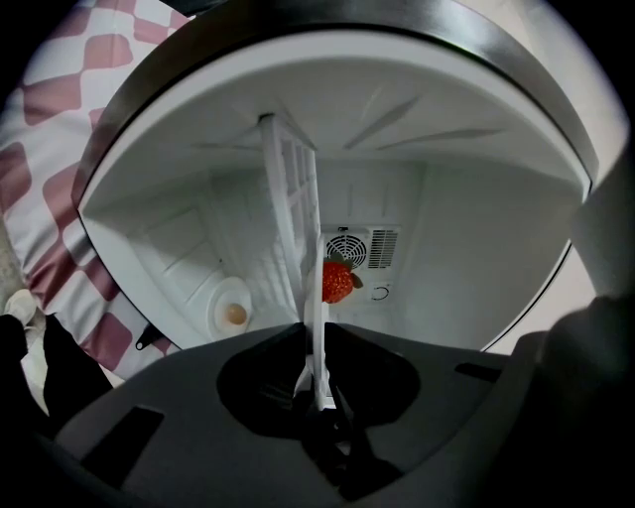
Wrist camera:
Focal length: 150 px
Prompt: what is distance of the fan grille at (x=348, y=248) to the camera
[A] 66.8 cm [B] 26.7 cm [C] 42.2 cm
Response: [B]

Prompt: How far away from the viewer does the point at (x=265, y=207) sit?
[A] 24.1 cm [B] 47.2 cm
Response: [A]

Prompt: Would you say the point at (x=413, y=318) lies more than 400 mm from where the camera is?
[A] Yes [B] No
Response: [B]

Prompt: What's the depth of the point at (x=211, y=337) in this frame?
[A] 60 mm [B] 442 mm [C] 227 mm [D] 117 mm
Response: [C]

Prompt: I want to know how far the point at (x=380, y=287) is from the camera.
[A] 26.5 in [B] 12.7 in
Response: [B]

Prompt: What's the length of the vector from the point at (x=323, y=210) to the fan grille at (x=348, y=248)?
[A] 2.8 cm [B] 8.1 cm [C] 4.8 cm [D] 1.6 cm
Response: [B]

